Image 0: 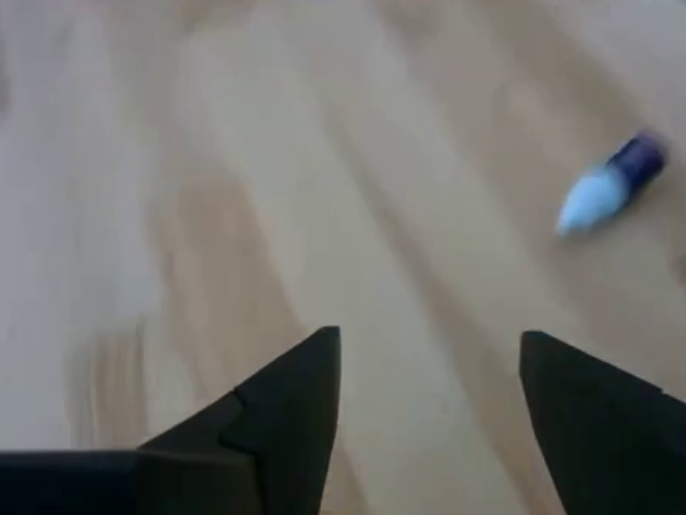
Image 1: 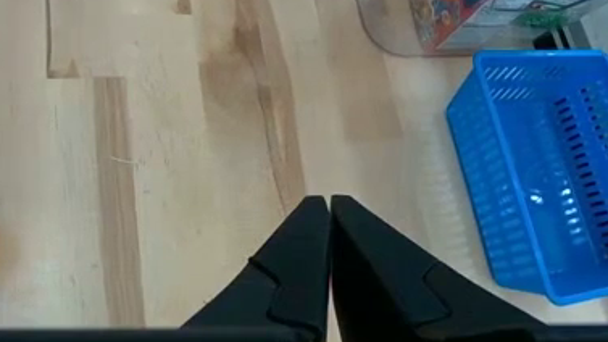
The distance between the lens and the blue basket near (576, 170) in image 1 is 38 cm.
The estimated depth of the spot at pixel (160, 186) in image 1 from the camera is 30 cm.
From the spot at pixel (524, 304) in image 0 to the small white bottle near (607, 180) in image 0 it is 5 cm.
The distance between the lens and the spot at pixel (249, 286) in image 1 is 7 cm.
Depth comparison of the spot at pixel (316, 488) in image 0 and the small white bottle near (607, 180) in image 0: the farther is the small white bottle near (607, 180) in image 0.
